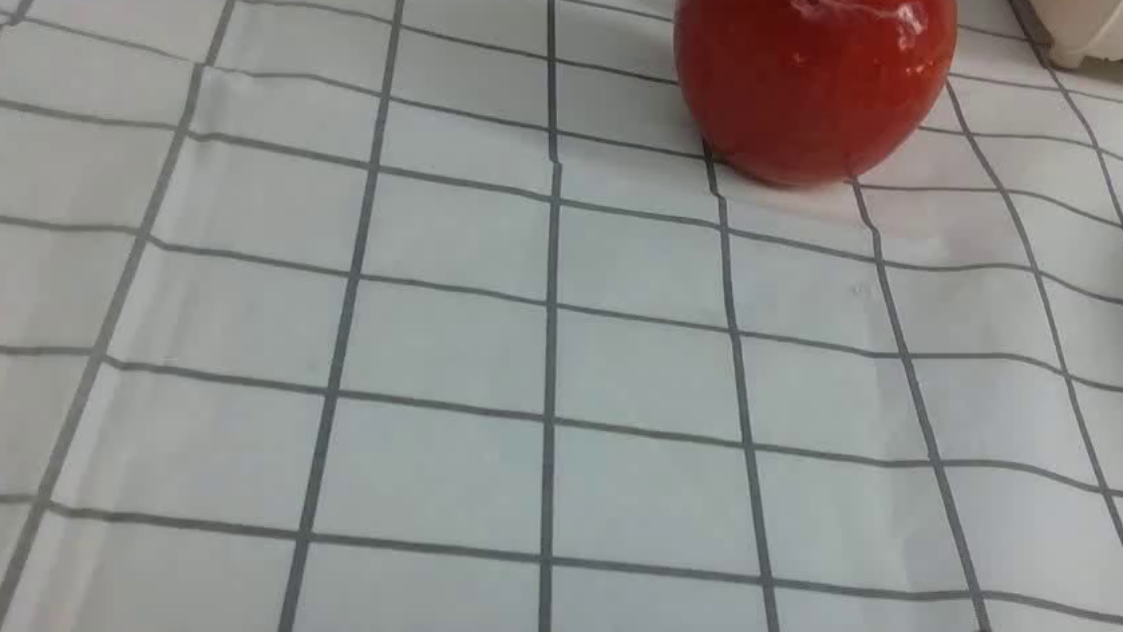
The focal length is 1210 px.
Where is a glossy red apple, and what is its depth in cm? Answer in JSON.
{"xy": [818, 16], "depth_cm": 28.6}
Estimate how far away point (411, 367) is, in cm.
25.0
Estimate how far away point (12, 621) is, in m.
0.189
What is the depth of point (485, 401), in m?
0.250
